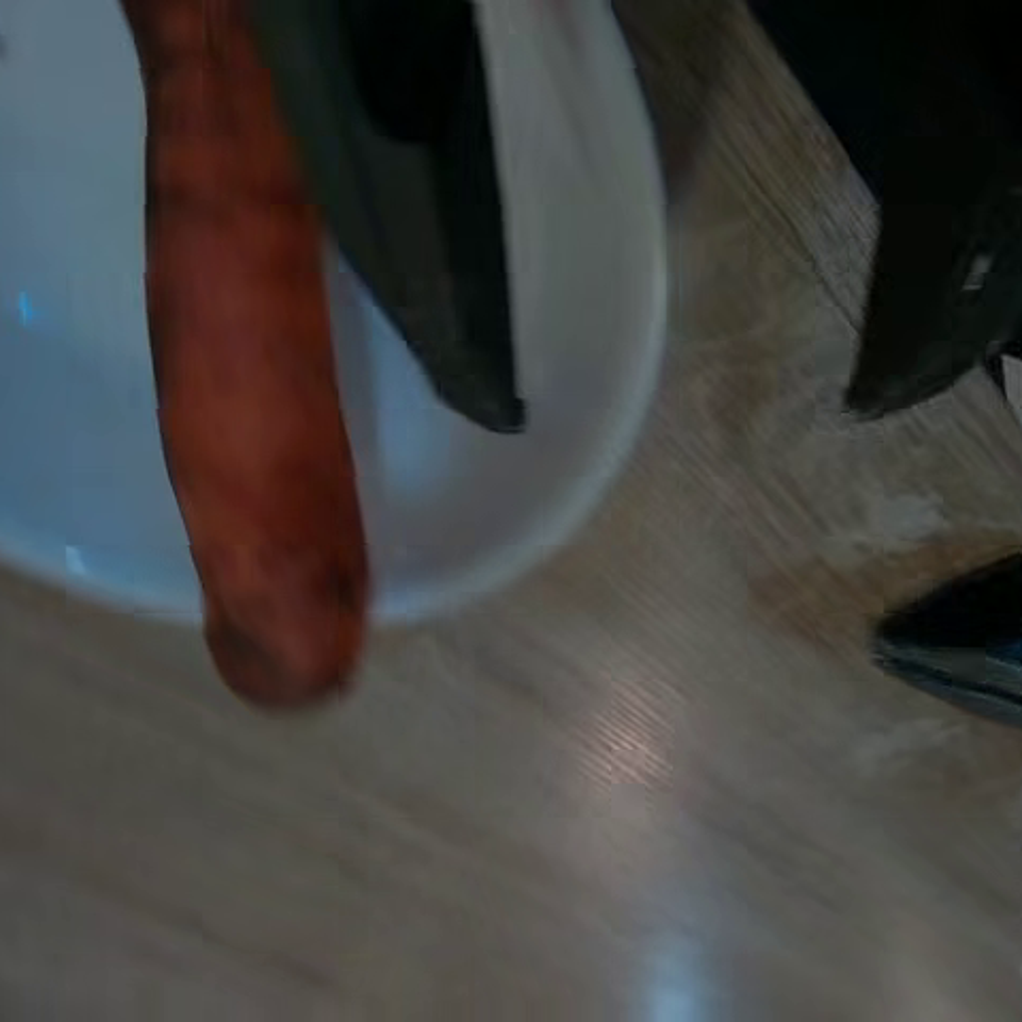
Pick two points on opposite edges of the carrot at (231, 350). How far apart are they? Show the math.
Actual size ≈ 2.6 cm
Edge pixels: (155, 361), (328, 336)
Size in the image = √((328 − 155)² + (361 − 336)²) = 175 px
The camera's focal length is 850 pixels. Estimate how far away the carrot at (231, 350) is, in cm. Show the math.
Distance from the camera = focal length × actual size ÷ size in the image = 850 × 2.6 ÷ 175 = 12.6 cm
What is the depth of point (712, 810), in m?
0.305
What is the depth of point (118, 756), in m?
0.298
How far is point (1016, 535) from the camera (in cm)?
21.6
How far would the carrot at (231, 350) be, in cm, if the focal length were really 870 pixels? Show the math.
Distance from the camera = focal length × actual size ÷ size in the image = 870 × 2.6 ÷ 175 = 12.9 cm
